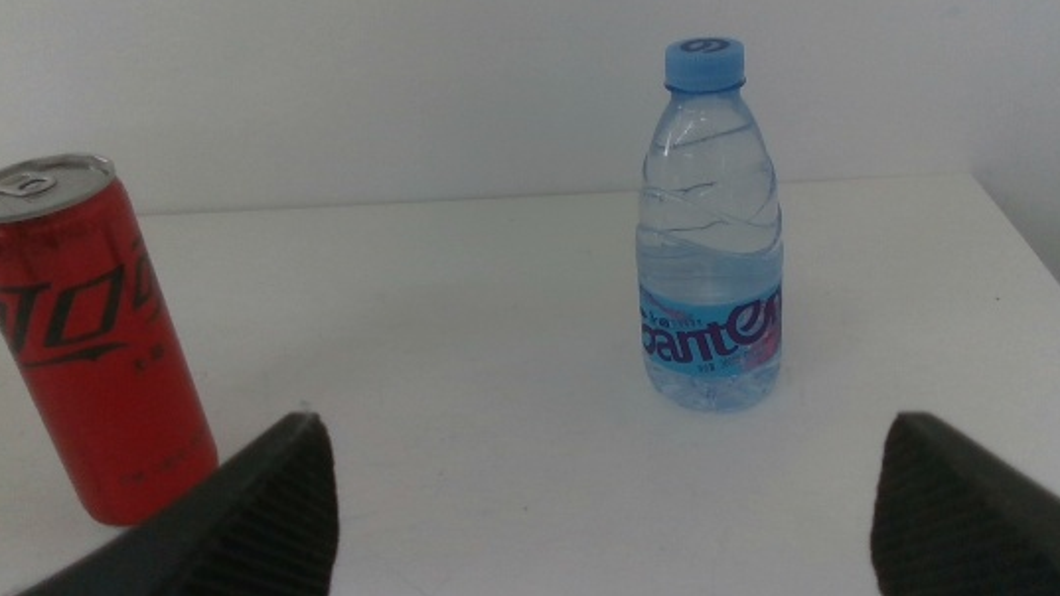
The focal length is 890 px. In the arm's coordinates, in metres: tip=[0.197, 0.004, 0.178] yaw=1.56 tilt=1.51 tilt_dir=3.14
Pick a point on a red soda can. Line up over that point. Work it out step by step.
Red soda can: pixel (87, 340)
Going straight down, the gripper lands: below the picture
Offset right in the picture ~ -0.187 m
Offset up in the picture ~ 0.187 m
Picture right, in the arm's axes = (cos(yaw), sin(yaw)) = (cos(1.56), sin(1.56)) = (0.011, 1.000)
Picture up, in the arm's axes = (-sin(yaw), cos(yaw)) = (-1.000, 0.011)
Move = offset right * picture right + offset up * picture up = -0.187 * (0.011, 1.000) + 0.187 * (-1.000, 0.011) = (-0.189, -0.185) m
New position = tip + move = (0.197, 0.004) + (-0.189, -0.185) = (0.008, -0.181) m
Distance to move = sqrt((-0.189)**2 + (-0.185)**2) = 0.264 m
Lined up already (within 0.02 m)? 0.264 >= 0.02, so no
